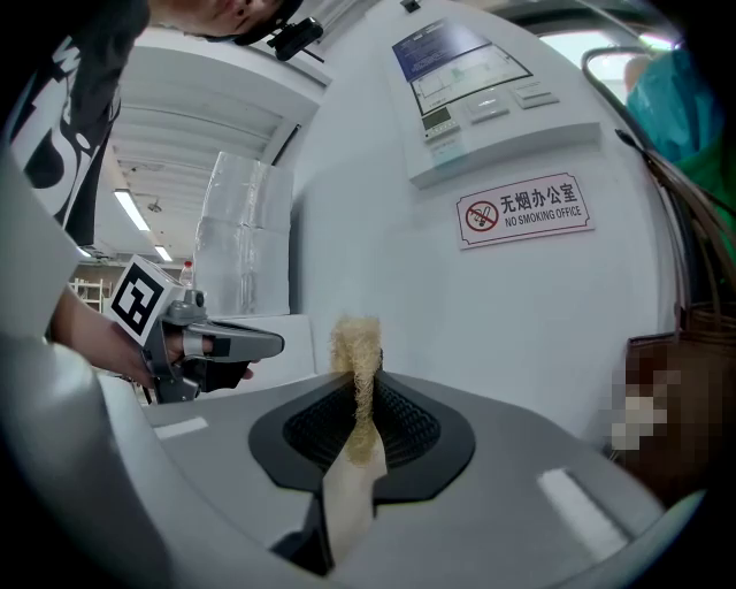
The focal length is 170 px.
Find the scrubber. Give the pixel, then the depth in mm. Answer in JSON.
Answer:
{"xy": [358, 346], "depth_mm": 104}

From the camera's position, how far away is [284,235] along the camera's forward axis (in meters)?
0.678

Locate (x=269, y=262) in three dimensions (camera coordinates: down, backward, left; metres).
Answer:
(-0.103, -0.626, 0.391)

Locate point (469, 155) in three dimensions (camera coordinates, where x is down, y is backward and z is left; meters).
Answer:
(-0.264, -0.265, -0.199)

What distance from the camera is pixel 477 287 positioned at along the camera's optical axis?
298mm

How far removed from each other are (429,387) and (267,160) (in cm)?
212.4

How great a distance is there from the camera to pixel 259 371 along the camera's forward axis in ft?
1.605

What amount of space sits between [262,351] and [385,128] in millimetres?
684

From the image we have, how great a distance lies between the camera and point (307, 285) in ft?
2.302

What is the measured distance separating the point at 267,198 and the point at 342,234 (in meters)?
0.397

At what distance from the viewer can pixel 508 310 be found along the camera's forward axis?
0.845 feet

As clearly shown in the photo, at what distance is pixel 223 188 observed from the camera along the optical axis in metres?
0.492

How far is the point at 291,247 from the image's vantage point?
83.6 cm

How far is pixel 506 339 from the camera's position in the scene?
10.06 inches

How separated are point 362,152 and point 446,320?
60.4 cm

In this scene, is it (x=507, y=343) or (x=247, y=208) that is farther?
(x=247, y=208)

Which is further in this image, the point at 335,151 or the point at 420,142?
the point at 335,151

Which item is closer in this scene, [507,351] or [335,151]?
[507,351]
